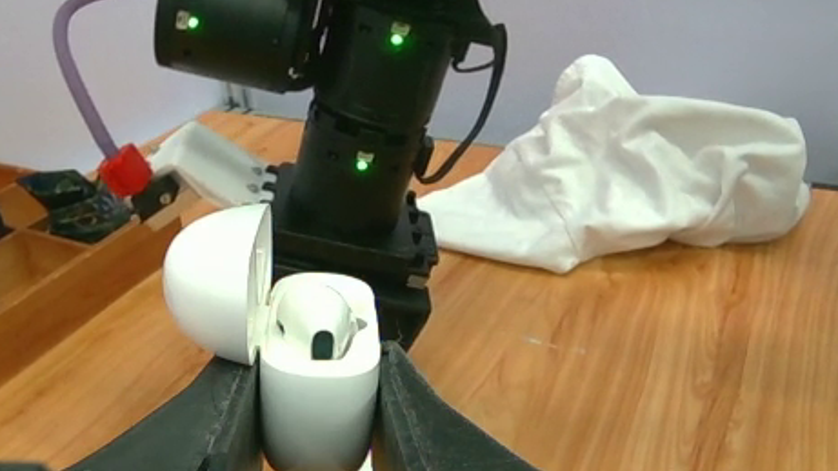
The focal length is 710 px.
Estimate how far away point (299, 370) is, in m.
0.111
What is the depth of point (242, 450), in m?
0.096
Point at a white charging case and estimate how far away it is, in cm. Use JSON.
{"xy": [224, 300], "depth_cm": 11.5}
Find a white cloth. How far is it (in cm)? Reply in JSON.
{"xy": [620, 170], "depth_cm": 54.0}
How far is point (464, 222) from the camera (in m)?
0.586
